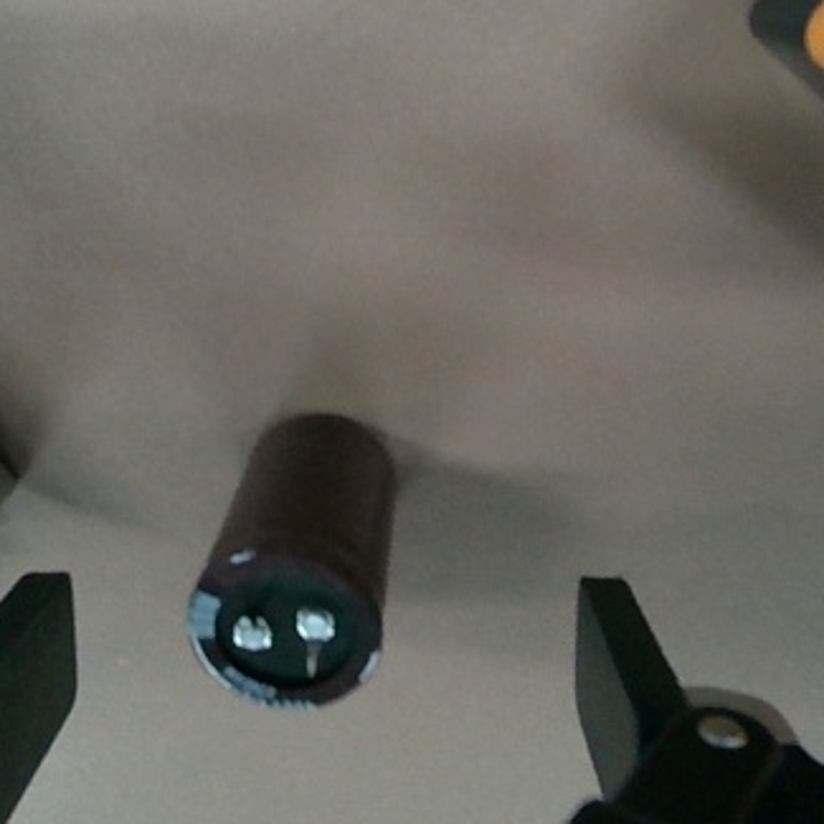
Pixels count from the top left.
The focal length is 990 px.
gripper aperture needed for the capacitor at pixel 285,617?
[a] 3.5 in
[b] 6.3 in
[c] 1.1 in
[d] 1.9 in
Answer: c
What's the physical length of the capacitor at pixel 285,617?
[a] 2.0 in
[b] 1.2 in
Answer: a
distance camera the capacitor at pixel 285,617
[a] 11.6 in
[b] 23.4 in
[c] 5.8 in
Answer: c
